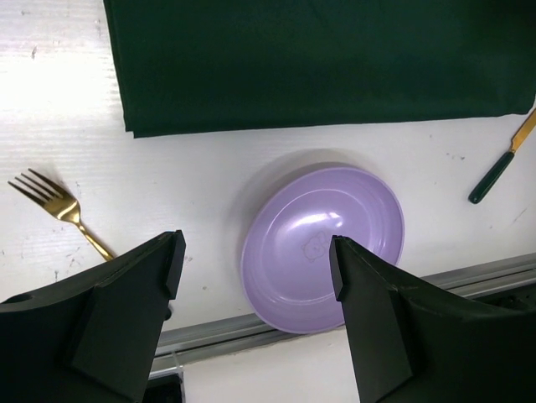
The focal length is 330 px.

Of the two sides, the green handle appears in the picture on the right.
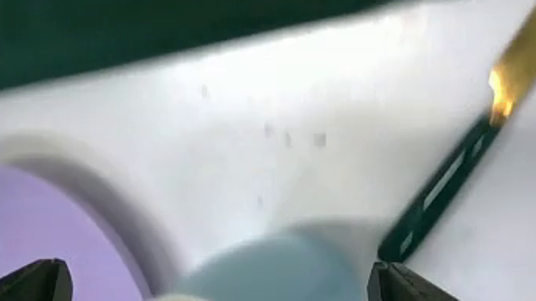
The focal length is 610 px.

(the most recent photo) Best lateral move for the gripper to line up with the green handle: right.
